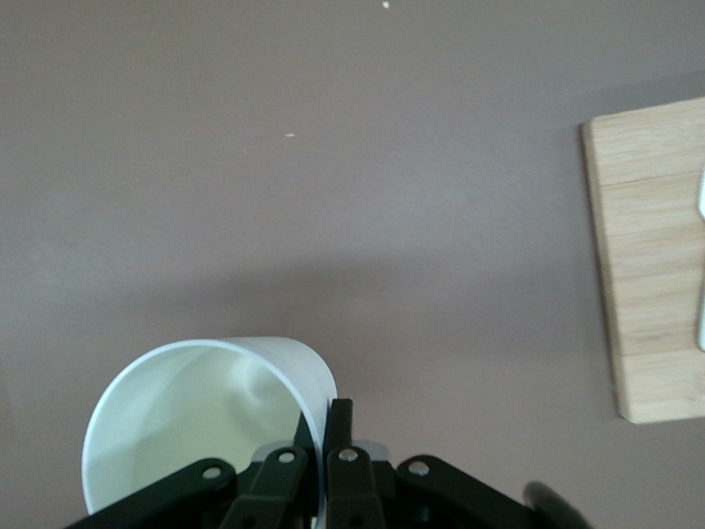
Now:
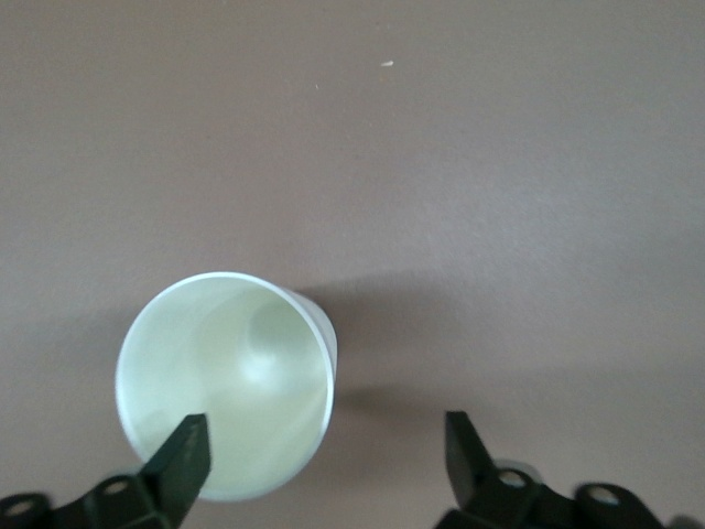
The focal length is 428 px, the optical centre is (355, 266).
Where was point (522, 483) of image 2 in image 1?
on the gripper
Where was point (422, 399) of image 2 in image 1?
[322, 349]
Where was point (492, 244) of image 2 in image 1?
[361, 251]
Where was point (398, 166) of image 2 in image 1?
[300, 204]
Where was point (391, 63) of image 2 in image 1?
[292, 134]
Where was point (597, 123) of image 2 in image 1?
[423, 173]
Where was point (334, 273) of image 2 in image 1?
[264, 274]
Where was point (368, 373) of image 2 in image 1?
[289, 334]
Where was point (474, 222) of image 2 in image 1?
[349, 238]
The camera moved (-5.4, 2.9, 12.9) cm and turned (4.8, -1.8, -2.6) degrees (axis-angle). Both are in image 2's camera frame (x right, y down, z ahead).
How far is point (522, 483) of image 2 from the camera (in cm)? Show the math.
Same point in image 1: it moves with the camera, so can't triangulate
Estimated depth ≈ 10.3 cm
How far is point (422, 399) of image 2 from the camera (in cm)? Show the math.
Same point in image 1: (322, 349)
Lens distortion: small
Corrected for the turn = (322, 349) rotated by (-4.8, 1.8, 2.6) degrees = (330, 385)
Parallax in x = 330 − 422 = -92 px
Pixels from centre = 330 − 355 = -25 px
Depth = (focal length × move right − pixels from centre × move ahead) ÷ parallax = (428 × (-5.4) − (-25) × 12.9) ÷ (-92) = (-2311.2 − (-322.5)) ÷ (-92) = -1988.7 ÷ (-92) = 21.6 cm
